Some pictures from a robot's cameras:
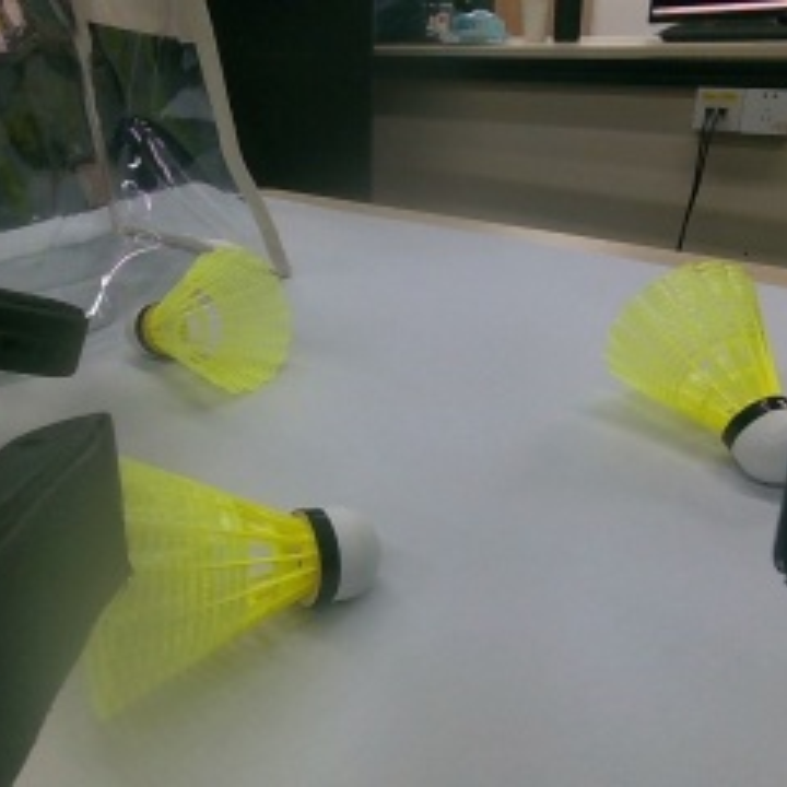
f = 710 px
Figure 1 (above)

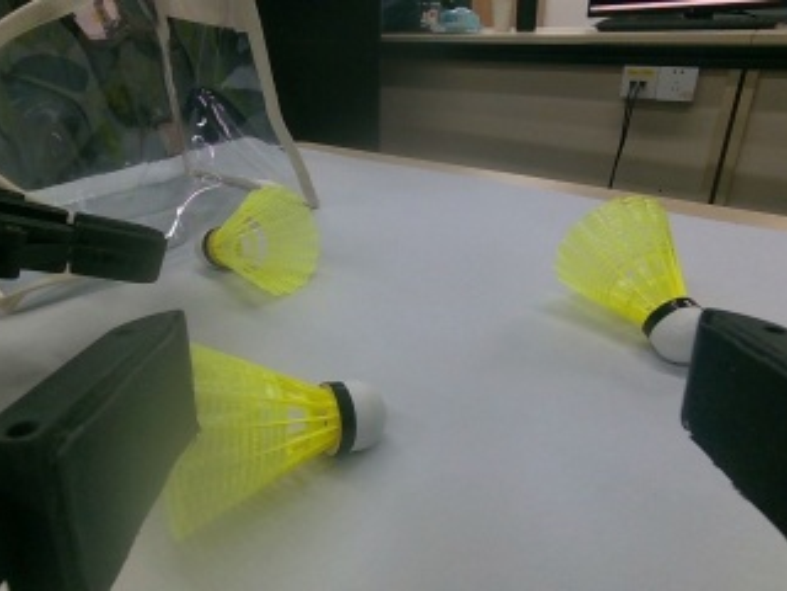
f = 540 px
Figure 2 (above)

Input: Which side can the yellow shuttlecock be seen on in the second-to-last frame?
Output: left
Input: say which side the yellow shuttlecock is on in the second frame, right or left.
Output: left
